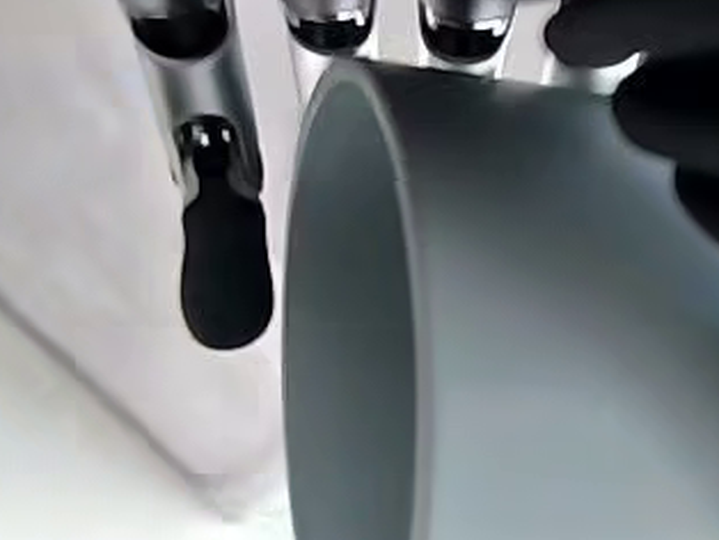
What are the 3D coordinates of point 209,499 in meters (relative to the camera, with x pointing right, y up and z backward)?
(-0.153, -0.239, -0.754)

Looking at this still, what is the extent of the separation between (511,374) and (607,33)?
0.036 m

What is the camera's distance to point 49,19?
657mm

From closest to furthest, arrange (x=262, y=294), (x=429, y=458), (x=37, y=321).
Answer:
(x=429, y=458)
(x=262, y=294)
(x=37, y=321)

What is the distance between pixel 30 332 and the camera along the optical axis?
704 mm

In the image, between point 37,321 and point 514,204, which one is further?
point 37,321

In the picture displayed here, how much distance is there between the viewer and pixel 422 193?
0.275ft

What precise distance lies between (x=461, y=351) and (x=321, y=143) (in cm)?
7.6

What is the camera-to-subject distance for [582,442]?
0.077 metres

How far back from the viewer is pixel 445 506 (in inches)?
2.98

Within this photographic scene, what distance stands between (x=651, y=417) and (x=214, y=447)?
750 mm

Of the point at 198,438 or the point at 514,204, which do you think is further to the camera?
the point at 198,438

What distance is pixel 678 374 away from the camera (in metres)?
0.079

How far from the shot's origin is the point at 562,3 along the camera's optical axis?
0.073 m

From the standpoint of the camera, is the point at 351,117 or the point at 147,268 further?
the point at 147,268

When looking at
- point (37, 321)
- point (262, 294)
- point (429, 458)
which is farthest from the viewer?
point (37, 321)

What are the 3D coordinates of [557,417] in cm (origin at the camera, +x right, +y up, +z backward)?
(2.2, -1.6, -7.7)

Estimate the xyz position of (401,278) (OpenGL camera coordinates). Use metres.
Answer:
(0.009, -0.002, -0.154)

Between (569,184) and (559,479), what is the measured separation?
35 millimetres

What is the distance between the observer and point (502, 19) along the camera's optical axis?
0.126 meters

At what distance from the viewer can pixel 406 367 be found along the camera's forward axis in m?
0.155

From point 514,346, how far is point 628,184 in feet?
0.087

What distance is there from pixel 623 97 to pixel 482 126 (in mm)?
23
